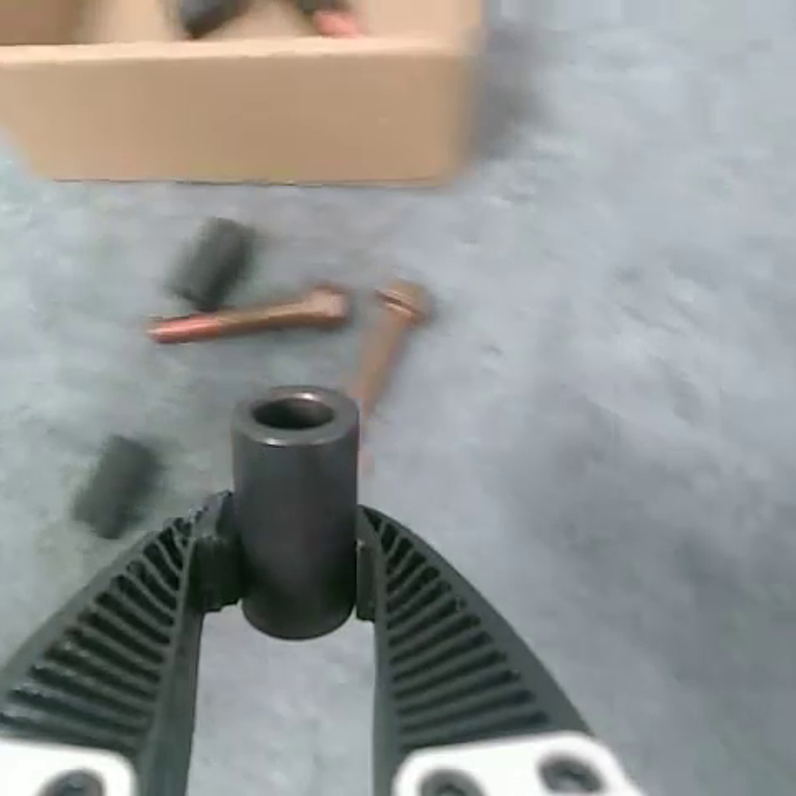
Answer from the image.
| grip width for the black tubular sleeve (inches) | 0.8 |
| the black tubular sleeve span (inches) | 1.7 |
